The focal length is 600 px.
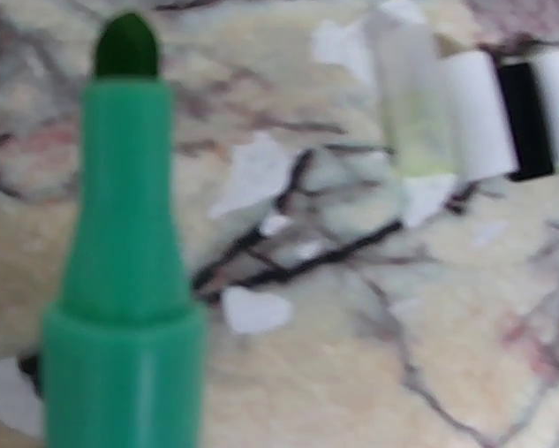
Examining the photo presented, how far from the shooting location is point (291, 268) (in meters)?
0.134

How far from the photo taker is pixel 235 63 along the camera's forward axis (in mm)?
133

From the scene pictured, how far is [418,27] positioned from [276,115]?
0.047 metres

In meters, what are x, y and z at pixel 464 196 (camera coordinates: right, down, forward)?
(0.050, -0.007, 0.151)

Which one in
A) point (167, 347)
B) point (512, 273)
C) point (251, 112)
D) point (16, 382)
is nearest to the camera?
point (167, 347)

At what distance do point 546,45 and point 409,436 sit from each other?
0.124 m

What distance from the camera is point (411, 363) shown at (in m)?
0.143

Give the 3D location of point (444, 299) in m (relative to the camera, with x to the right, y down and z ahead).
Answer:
(0.044, 0.019, 0.147)

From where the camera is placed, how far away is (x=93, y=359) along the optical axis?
0.142ft

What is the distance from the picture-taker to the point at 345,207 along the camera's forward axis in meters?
0.139

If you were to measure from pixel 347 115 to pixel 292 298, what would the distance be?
0.148 feet

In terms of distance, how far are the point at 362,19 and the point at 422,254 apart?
60 millimetres

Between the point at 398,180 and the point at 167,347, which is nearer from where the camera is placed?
the point at 167,347

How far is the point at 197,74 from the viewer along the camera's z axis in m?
0.130

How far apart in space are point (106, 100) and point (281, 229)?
3.55 inches

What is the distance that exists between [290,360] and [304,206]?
0.035 metres

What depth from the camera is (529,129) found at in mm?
147

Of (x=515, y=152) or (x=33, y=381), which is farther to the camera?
(x=515, y=152)

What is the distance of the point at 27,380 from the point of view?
11.4 centimetres

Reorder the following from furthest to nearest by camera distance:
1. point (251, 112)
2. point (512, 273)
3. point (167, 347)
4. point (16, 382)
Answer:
point (512, 273) → point (251, 112) → point (16, 382) → point (167, 347)

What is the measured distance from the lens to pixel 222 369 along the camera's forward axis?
12.7 cm

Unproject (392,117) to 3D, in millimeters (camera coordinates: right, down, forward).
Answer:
(29, -26, 142)

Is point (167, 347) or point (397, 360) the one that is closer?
point (167, 347)
